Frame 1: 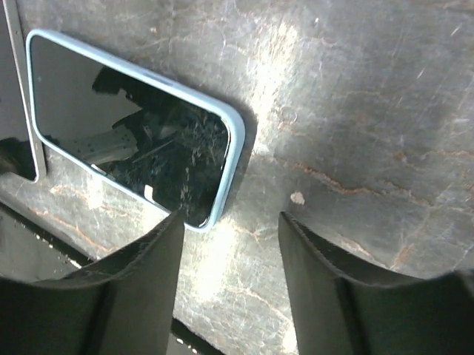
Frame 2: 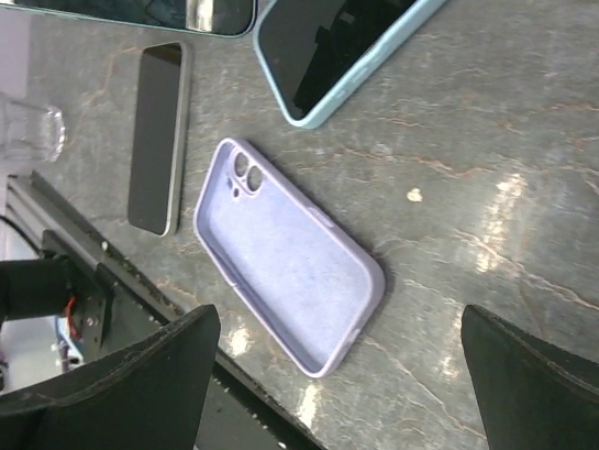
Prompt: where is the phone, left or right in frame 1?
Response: left

